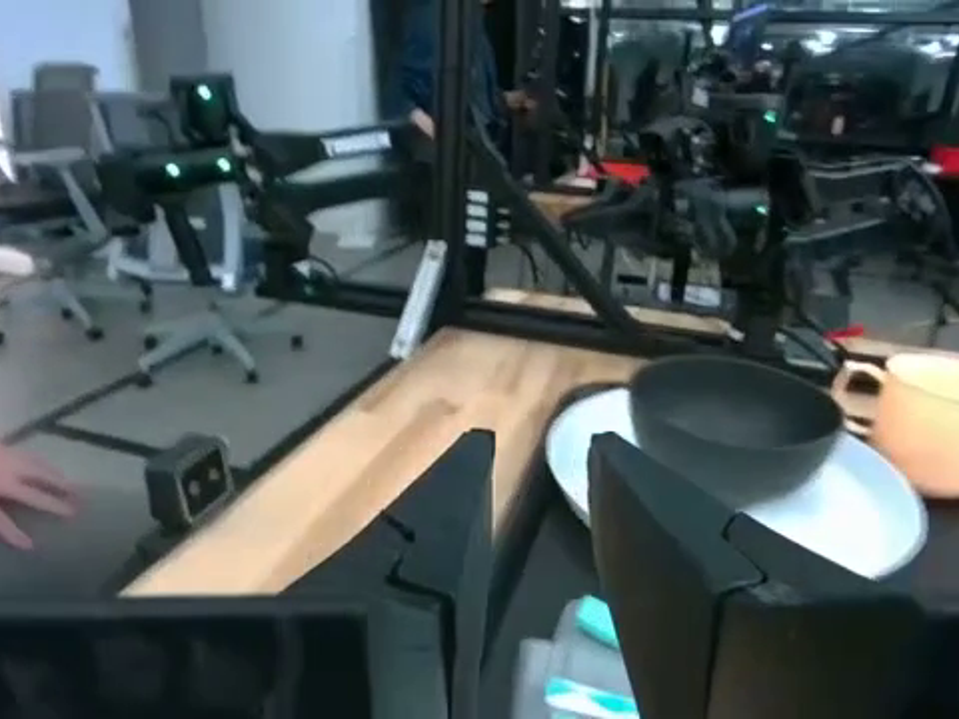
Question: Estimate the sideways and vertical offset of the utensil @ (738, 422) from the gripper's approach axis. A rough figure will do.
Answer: right by 18 centimeters; down by 17 centimeters

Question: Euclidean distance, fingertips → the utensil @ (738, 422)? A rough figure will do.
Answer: 44 centimeters

